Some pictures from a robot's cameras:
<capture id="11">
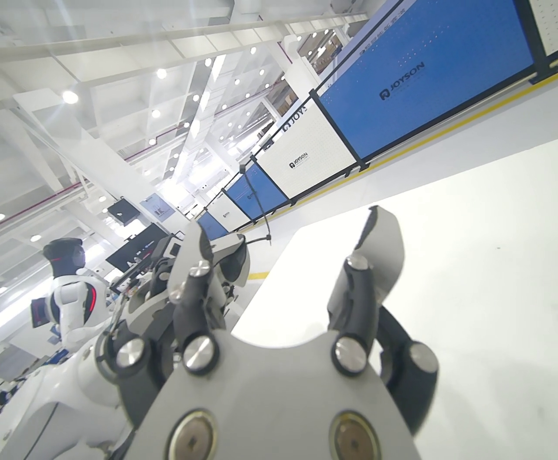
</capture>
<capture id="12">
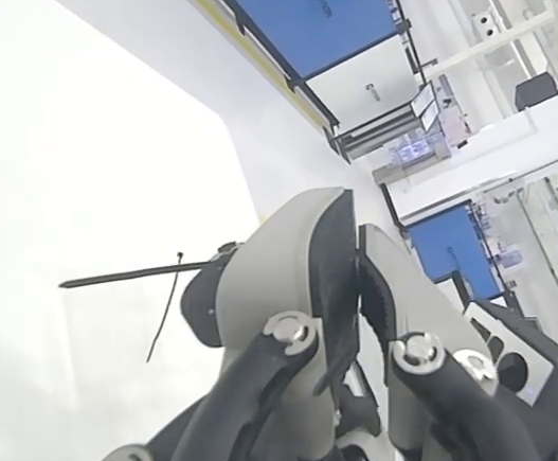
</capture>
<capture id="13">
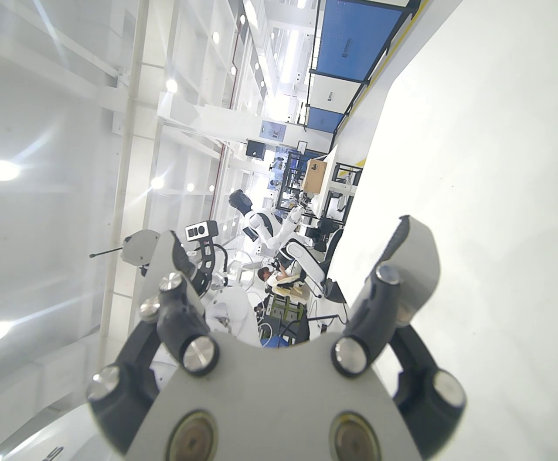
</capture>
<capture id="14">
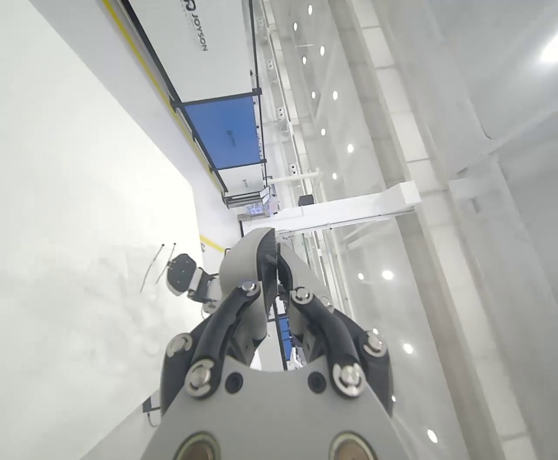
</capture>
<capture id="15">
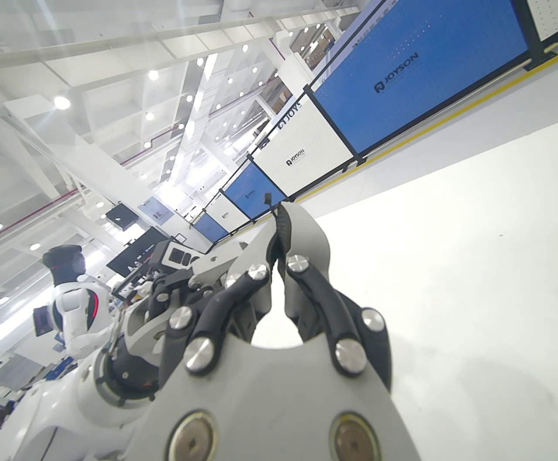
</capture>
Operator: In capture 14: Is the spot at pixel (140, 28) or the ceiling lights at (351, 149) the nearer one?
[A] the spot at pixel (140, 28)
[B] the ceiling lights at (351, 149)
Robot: [A] the spot at pixel (140, 28)
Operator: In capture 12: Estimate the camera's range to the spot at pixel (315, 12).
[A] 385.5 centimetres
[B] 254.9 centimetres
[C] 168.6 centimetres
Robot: [B] 254.9 centimetres
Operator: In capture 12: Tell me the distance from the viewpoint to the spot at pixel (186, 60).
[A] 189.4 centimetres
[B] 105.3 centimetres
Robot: [A] 189.4 centimetres
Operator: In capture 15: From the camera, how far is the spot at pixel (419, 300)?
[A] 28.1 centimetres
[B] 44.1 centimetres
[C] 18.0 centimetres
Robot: [A] 28.1 centimetres
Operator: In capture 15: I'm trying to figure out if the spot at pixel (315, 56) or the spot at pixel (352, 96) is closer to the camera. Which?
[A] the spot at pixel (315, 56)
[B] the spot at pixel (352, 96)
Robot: [B] the spot at pixel (352, 96)
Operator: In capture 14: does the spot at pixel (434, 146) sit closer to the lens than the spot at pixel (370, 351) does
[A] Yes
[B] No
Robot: [B] No
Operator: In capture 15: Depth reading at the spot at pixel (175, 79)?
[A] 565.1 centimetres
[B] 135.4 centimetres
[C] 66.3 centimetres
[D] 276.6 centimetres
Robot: [A] 565.1 centimetres
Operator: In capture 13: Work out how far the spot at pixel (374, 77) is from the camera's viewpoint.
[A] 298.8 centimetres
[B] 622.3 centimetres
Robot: [A] 298.8 centimetres
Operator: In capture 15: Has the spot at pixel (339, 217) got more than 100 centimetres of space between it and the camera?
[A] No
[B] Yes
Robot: [A] No
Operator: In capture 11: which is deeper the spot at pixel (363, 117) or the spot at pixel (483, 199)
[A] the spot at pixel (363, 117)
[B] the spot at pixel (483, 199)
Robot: [A] the spot at pixel (363, 117)
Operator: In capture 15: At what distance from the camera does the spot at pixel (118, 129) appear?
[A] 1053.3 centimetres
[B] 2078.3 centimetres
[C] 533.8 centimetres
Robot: [C] 533.8 centimetres
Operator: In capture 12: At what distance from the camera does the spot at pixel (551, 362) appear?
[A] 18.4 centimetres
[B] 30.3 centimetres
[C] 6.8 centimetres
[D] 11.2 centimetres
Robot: [A] 18.4 centimetres
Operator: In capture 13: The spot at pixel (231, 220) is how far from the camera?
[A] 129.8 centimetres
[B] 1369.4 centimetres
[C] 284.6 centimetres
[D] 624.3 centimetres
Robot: [D] 624.3 centimetres
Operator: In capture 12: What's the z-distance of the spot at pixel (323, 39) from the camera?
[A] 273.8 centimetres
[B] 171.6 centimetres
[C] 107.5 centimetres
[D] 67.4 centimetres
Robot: [A] 273.8 centimetres
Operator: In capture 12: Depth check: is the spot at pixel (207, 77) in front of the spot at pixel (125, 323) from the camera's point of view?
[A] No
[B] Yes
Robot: [A] No
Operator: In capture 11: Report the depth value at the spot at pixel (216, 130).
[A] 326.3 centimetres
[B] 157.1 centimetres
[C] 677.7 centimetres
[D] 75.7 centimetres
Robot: [C] 677.7 centimetres
